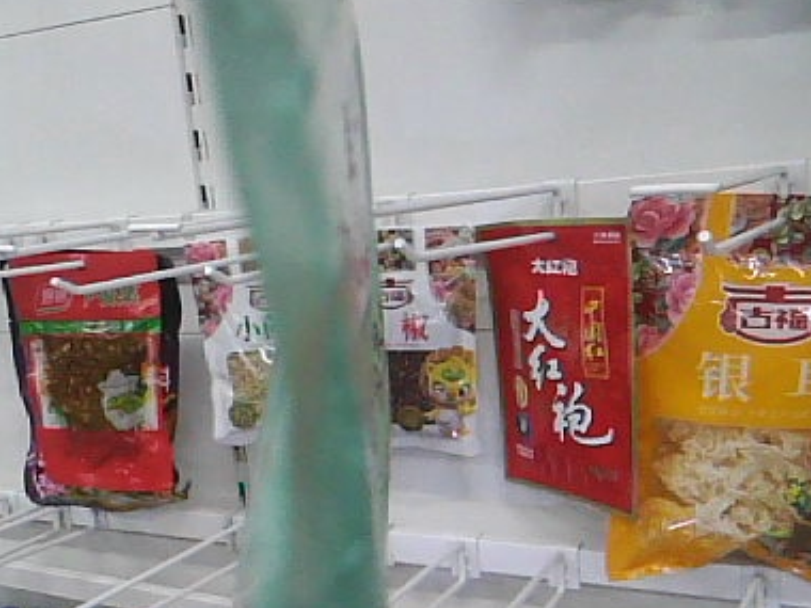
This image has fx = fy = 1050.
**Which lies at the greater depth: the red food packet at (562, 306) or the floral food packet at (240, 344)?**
The floral food packet

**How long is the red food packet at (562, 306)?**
20 cm

